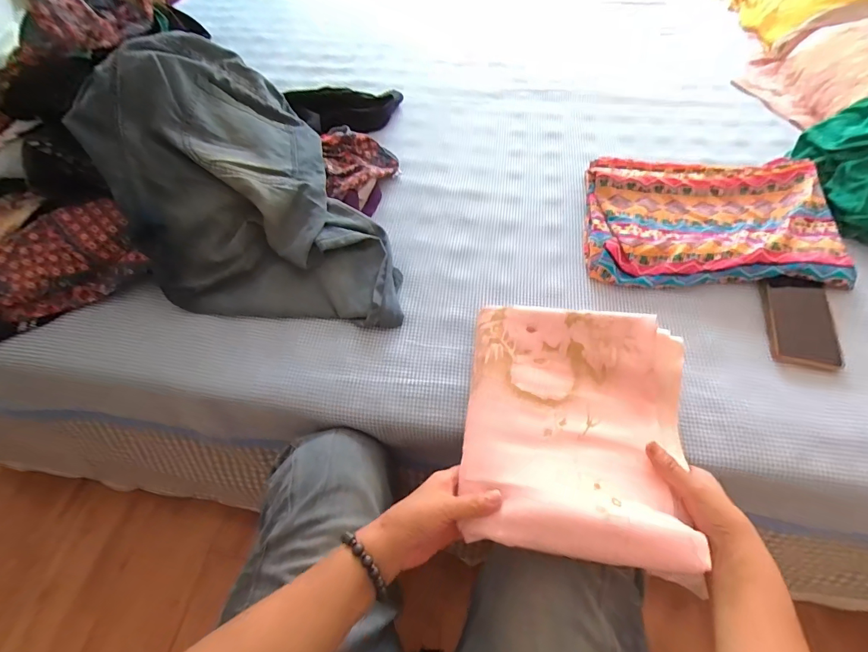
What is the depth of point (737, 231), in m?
0.648
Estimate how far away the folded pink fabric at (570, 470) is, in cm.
46.7
